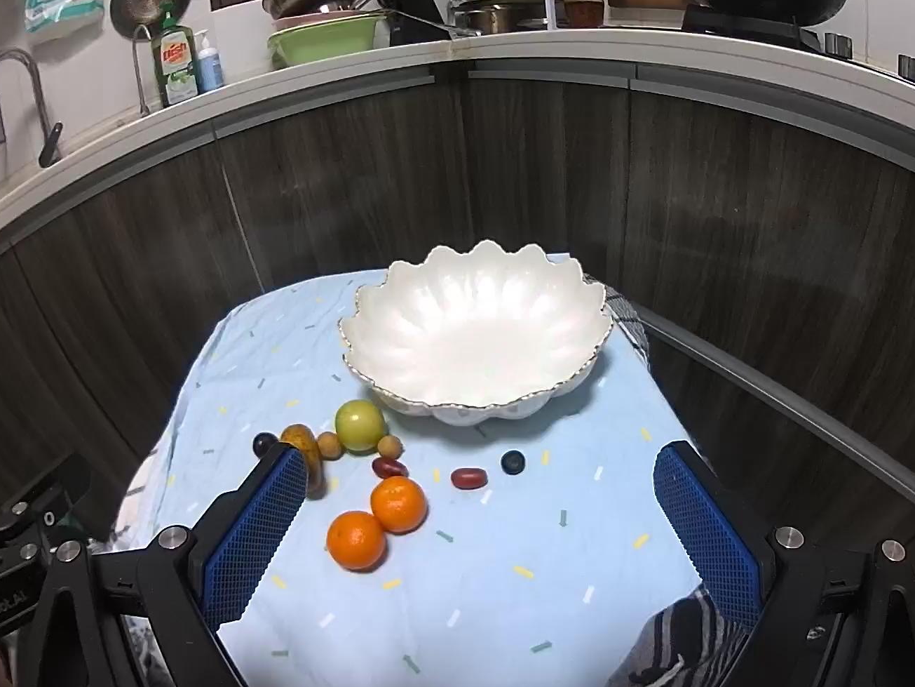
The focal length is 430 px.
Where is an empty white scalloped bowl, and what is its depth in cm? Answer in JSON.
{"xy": [473, 338], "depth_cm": 51.6}
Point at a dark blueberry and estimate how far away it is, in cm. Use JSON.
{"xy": [512, 462], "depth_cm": 35.7}
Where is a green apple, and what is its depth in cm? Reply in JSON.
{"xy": [358, 425], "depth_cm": 37.4}
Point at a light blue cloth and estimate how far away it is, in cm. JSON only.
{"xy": [473, 608], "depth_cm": 25.8}
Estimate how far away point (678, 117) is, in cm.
42.9
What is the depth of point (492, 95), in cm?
67.4
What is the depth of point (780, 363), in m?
0.44
